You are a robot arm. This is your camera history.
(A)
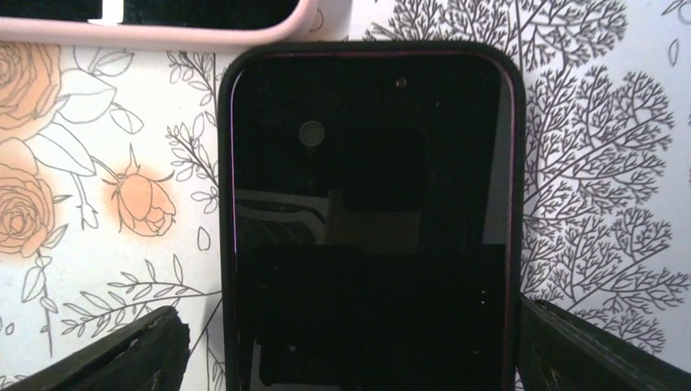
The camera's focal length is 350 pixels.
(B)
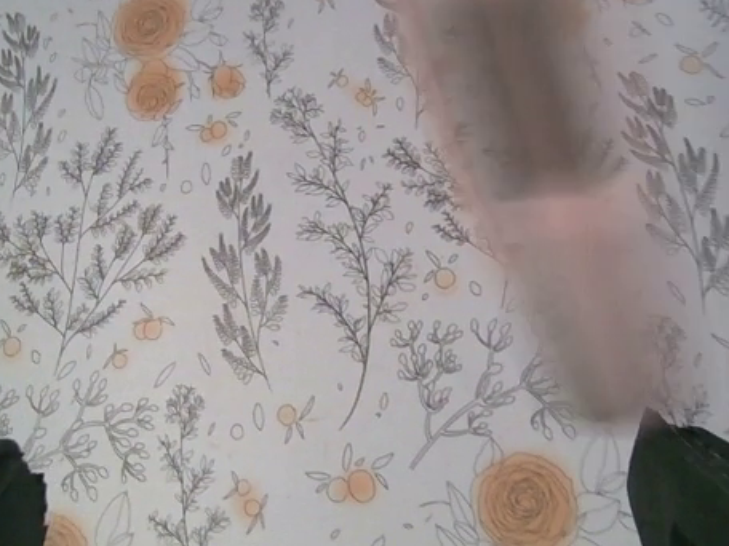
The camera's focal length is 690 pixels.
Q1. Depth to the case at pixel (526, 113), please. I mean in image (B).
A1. Approximately 31.4 centimeters

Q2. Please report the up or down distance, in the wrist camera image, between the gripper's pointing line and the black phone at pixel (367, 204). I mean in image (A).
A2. Up 3.0 centimeters

